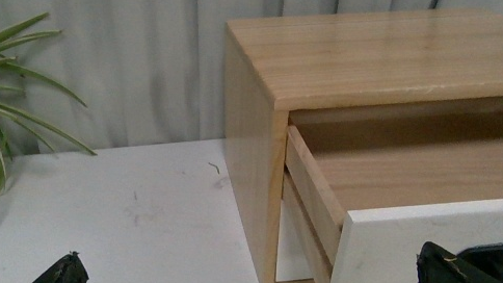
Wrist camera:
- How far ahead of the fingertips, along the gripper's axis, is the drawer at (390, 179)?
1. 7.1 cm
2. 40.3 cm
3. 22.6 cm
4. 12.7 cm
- 3
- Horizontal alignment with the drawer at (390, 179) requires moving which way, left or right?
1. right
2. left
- 1
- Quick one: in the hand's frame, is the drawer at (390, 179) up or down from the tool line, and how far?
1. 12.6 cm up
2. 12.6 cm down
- 2
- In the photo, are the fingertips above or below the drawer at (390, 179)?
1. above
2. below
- 2
